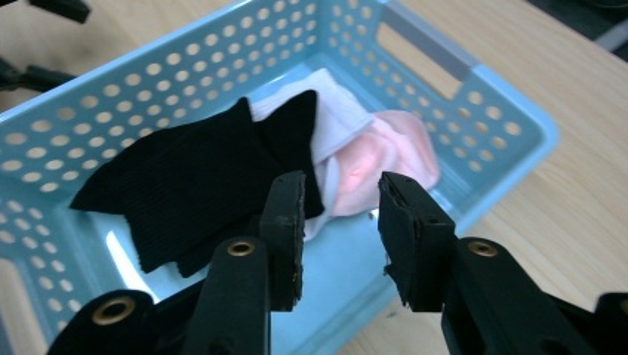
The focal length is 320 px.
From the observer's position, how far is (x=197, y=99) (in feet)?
0.850

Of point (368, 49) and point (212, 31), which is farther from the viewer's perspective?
point (368, 49)

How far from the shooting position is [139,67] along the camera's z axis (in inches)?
8.24

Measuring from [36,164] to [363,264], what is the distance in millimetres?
229

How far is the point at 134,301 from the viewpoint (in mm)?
59

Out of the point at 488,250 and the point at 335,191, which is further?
the point at 335,191

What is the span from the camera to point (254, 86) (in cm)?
28.9

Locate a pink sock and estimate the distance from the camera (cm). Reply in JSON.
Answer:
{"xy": [381, 159], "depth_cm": 24.1}

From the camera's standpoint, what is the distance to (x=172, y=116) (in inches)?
9.99

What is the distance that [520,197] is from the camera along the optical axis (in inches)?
9.97

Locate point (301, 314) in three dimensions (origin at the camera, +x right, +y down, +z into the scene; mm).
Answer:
(-8, 91, 212)

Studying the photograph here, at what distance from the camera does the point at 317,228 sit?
8.68 inches

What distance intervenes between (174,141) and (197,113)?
0.137 feet

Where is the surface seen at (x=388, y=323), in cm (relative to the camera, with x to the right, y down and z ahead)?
(5.0, 9.7, 21.2)

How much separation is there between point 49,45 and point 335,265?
35.6cm

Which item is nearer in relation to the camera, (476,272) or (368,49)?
(476,272)

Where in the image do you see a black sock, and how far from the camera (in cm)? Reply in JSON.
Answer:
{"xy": [193, 173], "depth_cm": 22.1}

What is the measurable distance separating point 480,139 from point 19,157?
300 mm

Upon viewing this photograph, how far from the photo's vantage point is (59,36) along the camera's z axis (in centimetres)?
32.8

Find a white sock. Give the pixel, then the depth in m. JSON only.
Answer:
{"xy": [336, 117], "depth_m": 0.243}

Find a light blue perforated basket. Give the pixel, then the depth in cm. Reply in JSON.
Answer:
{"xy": [486, 85], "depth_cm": 19.8}
